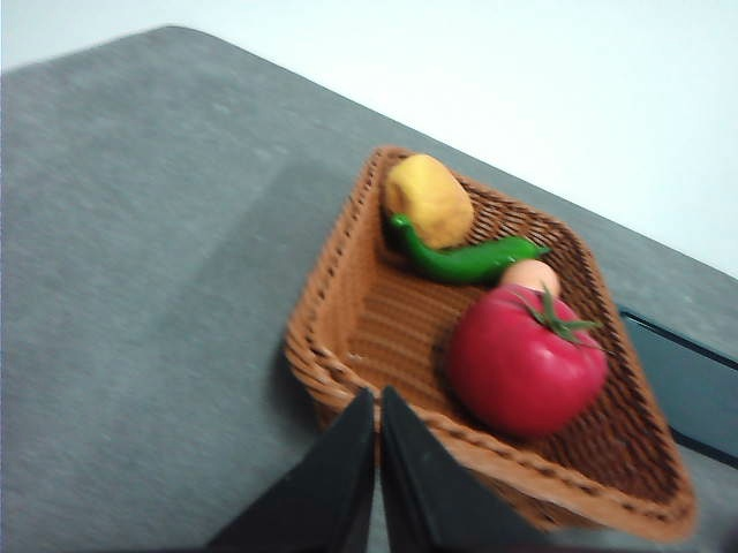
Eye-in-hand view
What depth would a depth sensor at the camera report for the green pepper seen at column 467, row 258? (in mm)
Its depth is about 393 millimetres.
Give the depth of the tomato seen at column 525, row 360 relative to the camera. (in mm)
252 millimetres from the camera.
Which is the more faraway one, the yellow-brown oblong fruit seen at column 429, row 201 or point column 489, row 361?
The yellow-brown oblong fruit seen at column 429, row 201 is the farther one.
